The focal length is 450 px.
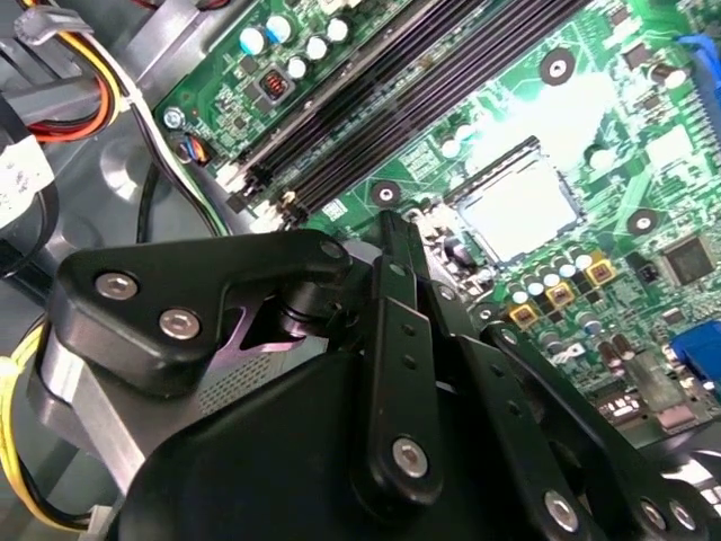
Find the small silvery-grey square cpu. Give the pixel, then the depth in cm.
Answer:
(530, 207), 17.6 cm

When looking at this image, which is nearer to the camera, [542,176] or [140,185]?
[542,176]

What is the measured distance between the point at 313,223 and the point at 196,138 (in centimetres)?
5.7

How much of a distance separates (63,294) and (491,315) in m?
0.179

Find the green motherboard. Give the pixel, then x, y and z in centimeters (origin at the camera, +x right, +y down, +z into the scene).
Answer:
(586,113), at (8.4, -5.7, 16.3)

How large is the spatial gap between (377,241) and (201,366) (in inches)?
3.50

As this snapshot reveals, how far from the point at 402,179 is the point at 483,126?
3.6cm

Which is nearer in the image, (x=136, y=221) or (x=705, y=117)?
(x=705, y=117)

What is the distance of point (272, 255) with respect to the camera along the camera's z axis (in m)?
0.101

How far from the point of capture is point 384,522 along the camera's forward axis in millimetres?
61

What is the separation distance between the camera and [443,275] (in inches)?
7.55

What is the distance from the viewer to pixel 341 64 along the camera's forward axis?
150 mm

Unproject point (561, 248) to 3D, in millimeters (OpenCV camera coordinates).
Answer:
(87, -8, 191)

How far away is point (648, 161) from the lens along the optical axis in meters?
0.171

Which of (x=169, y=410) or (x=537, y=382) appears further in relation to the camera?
(x=537, y=382)

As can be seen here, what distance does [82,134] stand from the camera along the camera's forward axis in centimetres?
14.3

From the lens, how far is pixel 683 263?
0.190 metres

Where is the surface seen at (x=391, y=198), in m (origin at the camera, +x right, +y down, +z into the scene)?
(0.013, -0.028, 0.183)

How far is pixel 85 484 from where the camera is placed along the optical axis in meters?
0.181
